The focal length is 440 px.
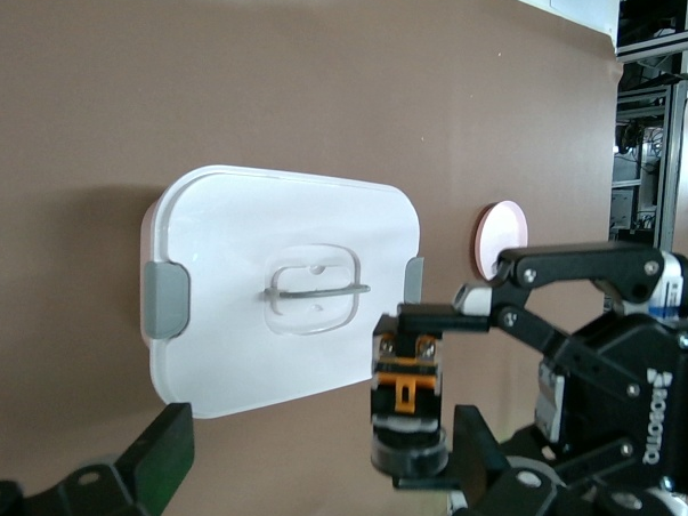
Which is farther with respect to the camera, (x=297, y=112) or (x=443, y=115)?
(x=443, y=115)

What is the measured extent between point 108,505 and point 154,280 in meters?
0.293

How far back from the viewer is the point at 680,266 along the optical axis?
0.184 meters

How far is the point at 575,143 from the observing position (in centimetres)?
113.5

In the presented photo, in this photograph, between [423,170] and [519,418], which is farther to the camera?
[519,418]

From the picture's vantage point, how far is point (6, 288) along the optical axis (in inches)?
17.01

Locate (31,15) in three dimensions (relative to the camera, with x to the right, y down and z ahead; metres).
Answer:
(-0.296, -0.230, 0.423)

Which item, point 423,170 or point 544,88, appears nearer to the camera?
point 423,170

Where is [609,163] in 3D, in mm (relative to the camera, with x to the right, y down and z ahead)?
(787, -279, 1290)

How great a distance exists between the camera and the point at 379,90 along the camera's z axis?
2.297 feet

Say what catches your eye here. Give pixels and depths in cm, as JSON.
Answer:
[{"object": "white box", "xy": [244, 258], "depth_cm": 41.8}, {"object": "orange switch", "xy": [409, 401], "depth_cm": 17.4}]

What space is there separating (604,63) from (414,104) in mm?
789

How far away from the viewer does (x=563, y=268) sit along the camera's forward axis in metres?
0.191

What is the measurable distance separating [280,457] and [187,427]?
22.14 inches

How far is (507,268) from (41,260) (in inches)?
17.87

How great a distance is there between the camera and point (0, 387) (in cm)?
43.7

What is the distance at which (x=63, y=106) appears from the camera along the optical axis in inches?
17.54

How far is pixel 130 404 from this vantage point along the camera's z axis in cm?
51.5
